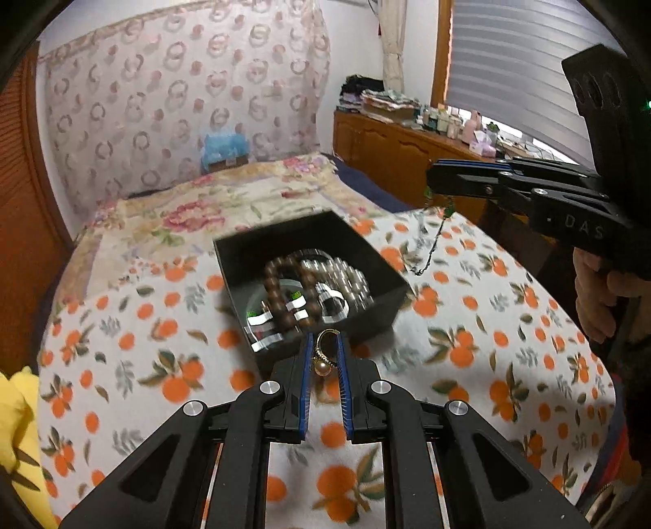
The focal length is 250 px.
Prompt: which one is more distant point (340, 72) or point (176, 329)
Tell me briefly.
Response: Point (340, 72) is further away.

Prompt: Give me the depth of point (407, 144). Tell me briefly.
Response: Point (407, 144) sits about 4.6 feet away.

Prompt: Please report the distance between the lens and point (259, 133). Tell me briefly.
Response: About 5.7 feet.

Prompt: Find the distance between point (388, 373) and the camera. Tell me briefly.
Response: 0.6 feet from the camera.

Prompt: Point (418, 205) is how far from the camera? Tell me briefly.
Response: About 5.0 feet from the camera.

Prompt: How far off is point (177, 129) from whoever took this picture? Tell me briefly.
Response: 4.5 feet, roughly.

